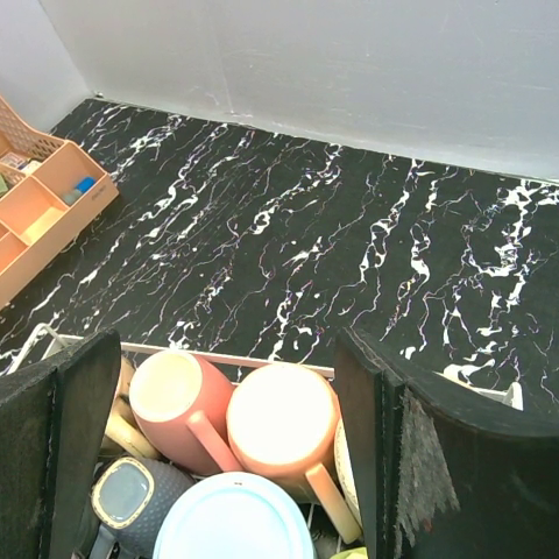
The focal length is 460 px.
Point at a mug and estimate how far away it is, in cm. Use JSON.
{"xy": [179, 395], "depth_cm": 33.0}
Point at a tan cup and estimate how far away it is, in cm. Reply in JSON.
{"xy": [124, 431], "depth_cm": 36.8}
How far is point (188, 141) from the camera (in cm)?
78.4
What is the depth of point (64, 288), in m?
0.641
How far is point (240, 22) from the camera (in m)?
0.653
